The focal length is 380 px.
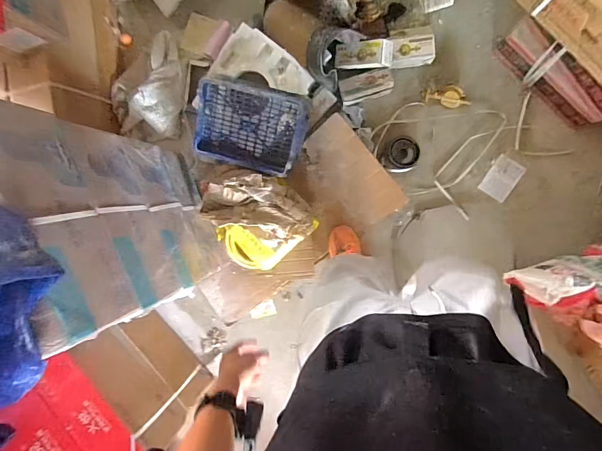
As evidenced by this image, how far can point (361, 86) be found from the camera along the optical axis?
1.329 m

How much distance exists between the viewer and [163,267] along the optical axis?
1.061 m

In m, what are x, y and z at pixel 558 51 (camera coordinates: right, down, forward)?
(0.772, -0.520, 1.134)

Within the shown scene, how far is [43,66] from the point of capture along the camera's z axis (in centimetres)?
112.2

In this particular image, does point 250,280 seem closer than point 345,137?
No

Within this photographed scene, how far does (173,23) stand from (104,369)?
51.29 inches

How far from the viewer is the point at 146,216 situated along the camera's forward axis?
3.294ft

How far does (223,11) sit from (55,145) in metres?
1.074

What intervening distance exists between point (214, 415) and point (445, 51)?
1.406 m

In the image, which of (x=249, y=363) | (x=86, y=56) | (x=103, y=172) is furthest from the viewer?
(x=86, y=56)

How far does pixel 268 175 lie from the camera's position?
1.320 metres

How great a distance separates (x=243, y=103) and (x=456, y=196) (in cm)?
83.9

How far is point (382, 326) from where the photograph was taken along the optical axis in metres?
0.507

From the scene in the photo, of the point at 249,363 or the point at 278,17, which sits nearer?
the point at 249,363

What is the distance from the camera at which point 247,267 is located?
1.468m

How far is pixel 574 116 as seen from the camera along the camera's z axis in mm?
1296

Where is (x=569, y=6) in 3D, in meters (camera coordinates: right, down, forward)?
(0.686, -0.560, 0.967)

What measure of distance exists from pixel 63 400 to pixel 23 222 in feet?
1.741

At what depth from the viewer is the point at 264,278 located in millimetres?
1474

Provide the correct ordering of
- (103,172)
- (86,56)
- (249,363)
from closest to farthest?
(249,363) < (103,172) < (86,56)

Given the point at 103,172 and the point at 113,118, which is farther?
the point at 113,118

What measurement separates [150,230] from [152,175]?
0.758 ft

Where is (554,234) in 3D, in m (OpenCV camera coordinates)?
(0.902, 0.031, 1.349)
